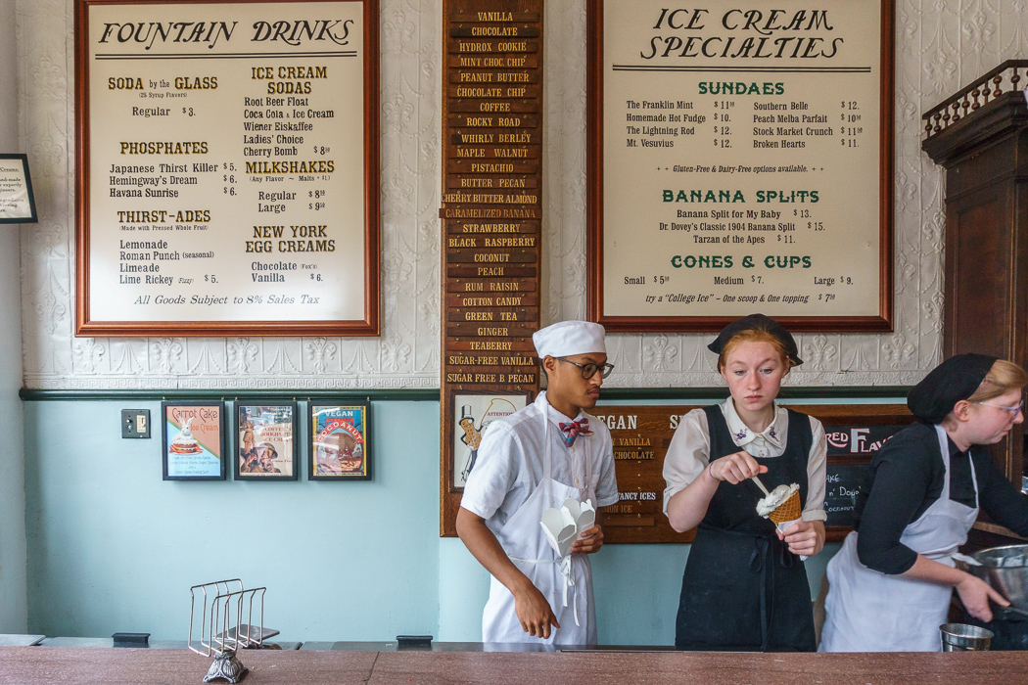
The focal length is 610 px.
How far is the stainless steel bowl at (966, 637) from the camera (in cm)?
128.7
